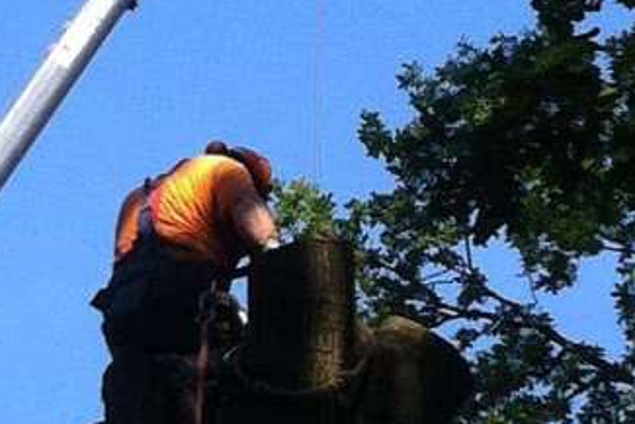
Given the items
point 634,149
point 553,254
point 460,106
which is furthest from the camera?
point 553,254

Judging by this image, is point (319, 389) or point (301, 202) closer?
point (319, 389)

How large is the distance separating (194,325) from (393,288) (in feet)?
66.7

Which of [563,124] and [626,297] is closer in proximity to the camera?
[563,124]

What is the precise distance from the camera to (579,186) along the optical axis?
12.5 metres

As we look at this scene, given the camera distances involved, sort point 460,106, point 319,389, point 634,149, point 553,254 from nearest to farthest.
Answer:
1. point 319,389
2. point 634,149
3. point 460,106
4. point 553,254

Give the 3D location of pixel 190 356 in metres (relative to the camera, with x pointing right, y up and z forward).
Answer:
(-0.32, -0.37, 9.17)

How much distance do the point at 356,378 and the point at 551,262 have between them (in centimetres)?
1990

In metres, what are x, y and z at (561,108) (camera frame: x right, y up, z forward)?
(0.83, 0.35, 12.38)

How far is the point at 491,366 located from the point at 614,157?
16.9 metres

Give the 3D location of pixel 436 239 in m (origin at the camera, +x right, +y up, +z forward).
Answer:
(0.97, -0.22, 29.61)

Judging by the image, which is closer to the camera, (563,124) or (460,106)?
(563,124)

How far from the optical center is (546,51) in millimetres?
12497

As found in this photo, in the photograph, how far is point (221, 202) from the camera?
33.0ft

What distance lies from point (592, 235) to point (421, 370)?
52.4 ft

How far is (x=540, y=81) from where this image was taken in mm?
12396

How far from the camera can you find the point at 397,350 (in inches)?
327

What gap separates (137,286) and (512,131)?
2995 mm

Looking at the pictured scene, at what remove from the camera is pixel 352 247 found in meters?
8.11

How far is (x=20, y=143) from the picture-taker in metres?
11.6

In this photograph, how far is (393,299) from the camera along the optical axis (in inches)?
1170

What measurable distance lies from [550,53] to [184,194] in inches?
103

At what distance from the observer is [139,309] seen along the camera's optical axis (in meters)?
9.54
